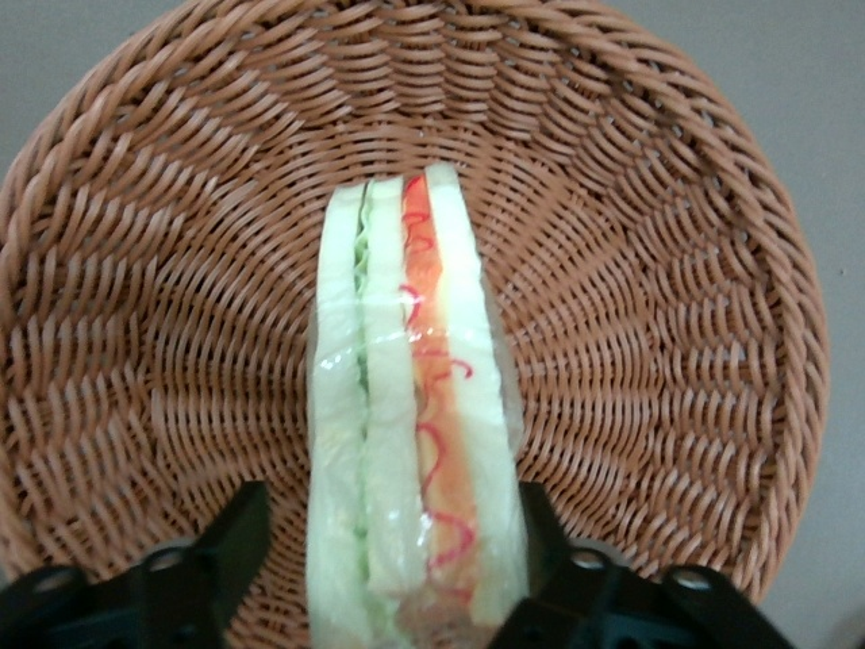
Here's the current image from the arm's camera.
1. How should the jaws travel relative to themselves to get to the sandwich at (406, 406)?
0.2 inches to the right, 1.6 inches up, 1.2 inches back
